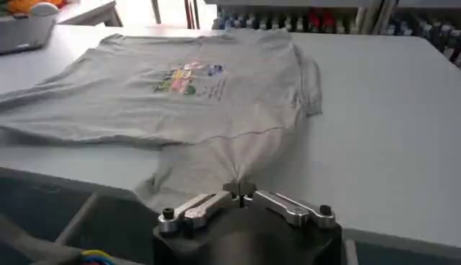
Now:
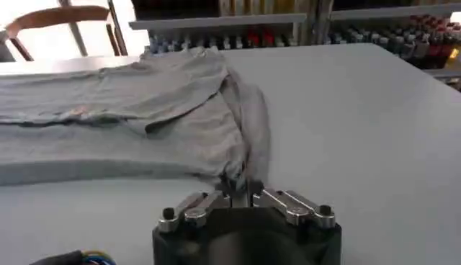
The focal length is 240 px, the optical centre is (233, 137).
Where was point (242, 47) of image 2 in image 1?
[302, 29]
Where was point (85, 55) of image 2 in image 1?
[159, 22]
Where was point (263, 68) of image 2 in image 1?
[320, 49]
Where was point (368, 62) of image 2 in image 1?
[411, 53]
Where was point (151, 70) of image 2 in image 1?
[236, 41]
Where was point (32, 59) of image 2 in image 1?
[122, 22]
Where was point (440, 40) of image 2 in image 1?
out of view
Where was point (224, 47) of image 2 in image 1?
[286, 27]
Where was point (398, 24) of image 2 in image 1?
out of view
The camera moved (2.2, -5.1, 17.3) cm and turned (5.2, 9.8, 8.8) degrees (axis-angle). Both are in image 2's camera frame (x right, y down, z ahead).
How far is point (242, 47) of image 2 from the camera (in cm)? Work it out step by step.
In image 1: (302, 29)
Lens distortion: small
Without the rotation = (302, 29) rotated by (-5.2, -9.8, -8.8) degrees = (243, 51)
Shift in y = 51 - 47 = 4 px, too small to triangulate
Estimated depth ≈ 126.4 cm
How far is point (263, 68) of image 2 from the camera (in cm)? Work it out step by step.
In image 1: (320, 49)
Lens distortion: small
Without the rotation = (320, 49) rotated by (-5.2, -9.8, -8.8) degrees = (263, 68)
Shift in x = 263 - 263 = 0 px, too small to triangulate
Estimated depth ≈ 47.6 cm
